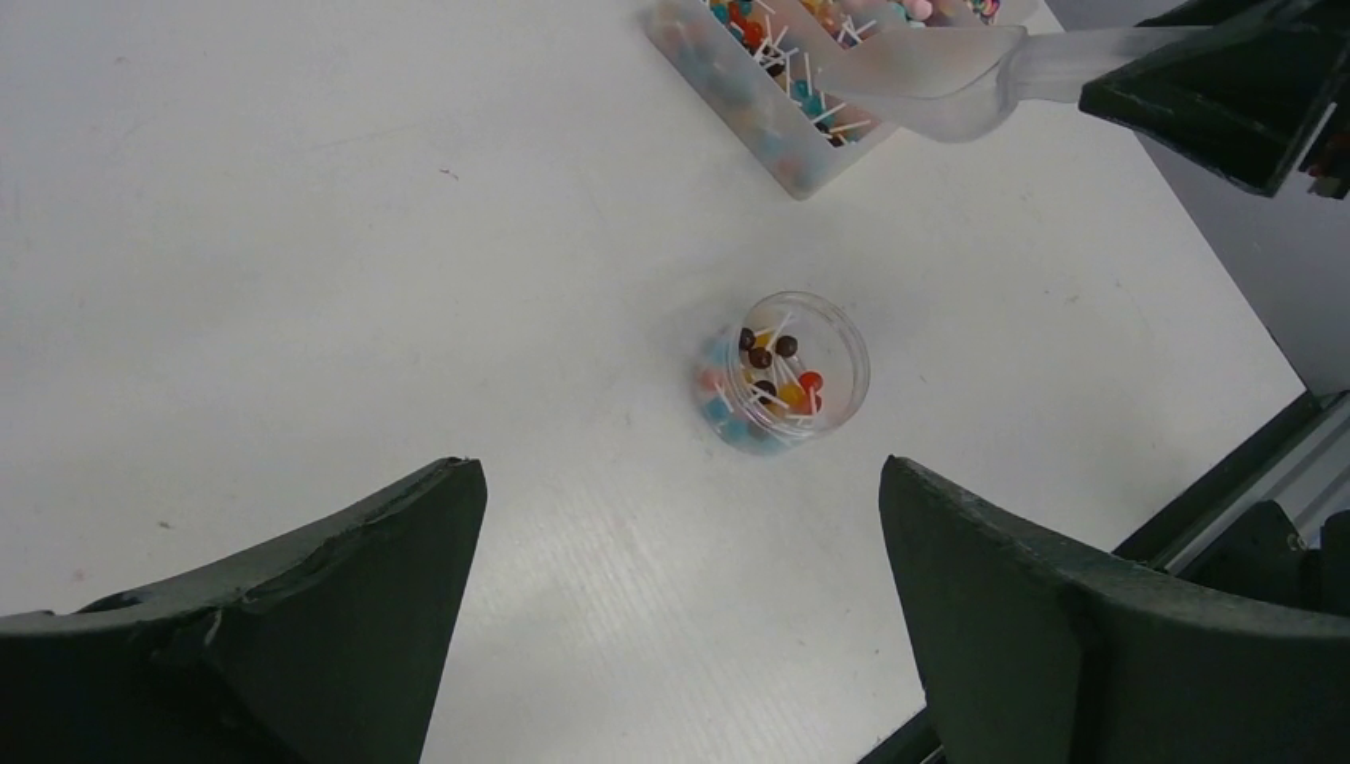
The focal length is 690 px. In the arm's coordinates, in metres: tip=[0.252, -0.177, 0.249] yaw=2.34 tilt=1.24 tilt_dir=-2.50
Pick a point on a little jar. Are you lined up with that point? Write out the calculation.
Little jar: pixel (785, 373)
Where the gripper would land, going straight down: (522, 566)
Error right in the image ~ 0.149 m
Error up in the image ~ 0.122 m
Image right, in the arm's axes = (cos(yaw), sin(yaw)) = (cos(2.34), sin(2.34)) = (-0.696, 0.718)
Image up, in the arm's axes = (-sin(yaw), cos(yaw)) = (-0.718, -0.696)
Move = error right * image right + error up * image up = 0.149 * (-0.696, 0.718) + 0.122 * (-0.718, -0.696) = (-0.191, 0.022) m
Target = tip + move = (0.252, -0.177) + (-0.191, 0.022) = (0.061, -0.155) m
Length of the move = sqrt((-0.191)**2 + 0.022**2) = 0.192 m
Lined up (within 0.02 m)? 0.192 >= 0.02, so no
